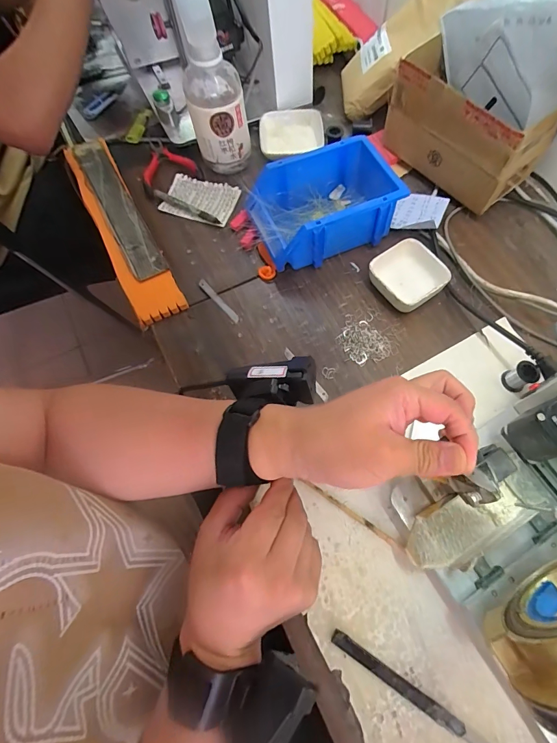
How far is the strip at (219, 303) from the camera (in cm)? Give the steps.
Endpoints: (199, 281), (238, 322)
Real size ≈ 7.5 cm
Size in the image = √((238 − 199)² + (322 − 281)²) = 57 px
Focal length ≈ 370 px
Depth = focal length × real size / size in the image = 370 × 7.5 / 57 = 48.7 cm
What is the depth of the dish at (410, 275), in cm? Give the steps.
Endpoints: (382, 296), (433, 253)
Real size ≈ 8.6 cm
Size in the image = √((433 − 382)² + (296 − 253)²) = 67 px
Depth = focal length × real size / size in the image = 370 × 8.6 / 67 = 47.5 cm
